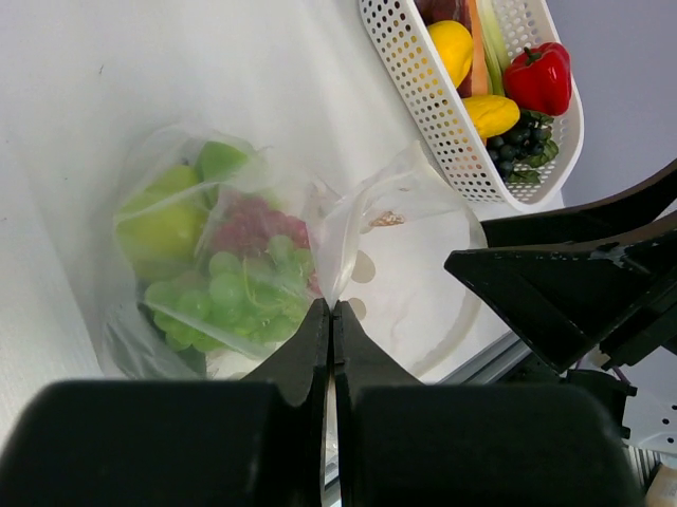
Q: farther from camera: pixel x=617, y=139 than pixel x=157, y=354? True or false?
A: true
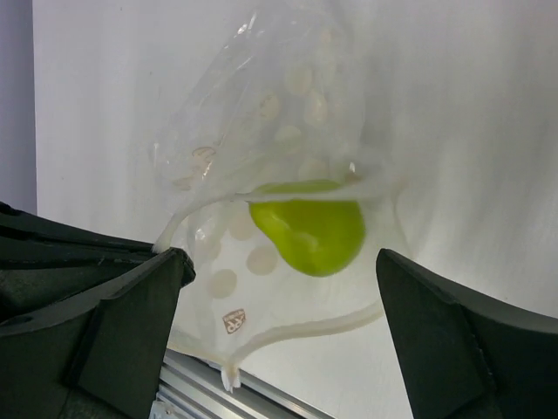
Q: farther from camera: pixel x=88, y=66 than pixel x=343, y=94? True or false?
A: true
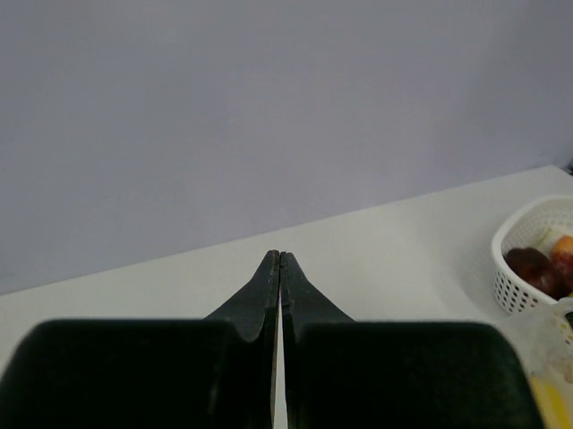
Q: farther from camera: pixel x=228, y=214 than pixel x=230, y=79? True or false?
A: true
